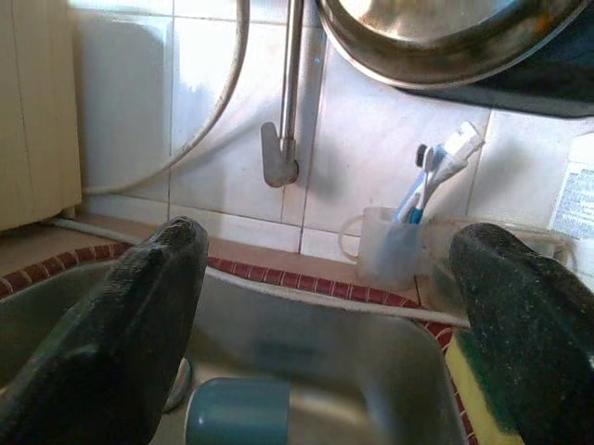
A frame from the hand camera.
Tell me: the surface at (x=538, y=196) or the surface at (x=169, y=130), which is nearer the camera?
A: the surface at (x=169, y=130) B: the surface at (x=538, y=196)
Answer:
B: the surface at (x=538, y=196)
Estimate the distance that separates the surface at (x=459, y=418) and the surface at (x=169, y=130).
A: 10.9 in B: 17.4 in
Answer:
B: 17.4 in
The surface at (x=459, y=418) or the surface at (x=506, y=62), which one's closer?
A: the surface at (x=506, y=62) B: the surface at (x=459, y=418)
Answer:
B: the surface at (x=459, y=418)
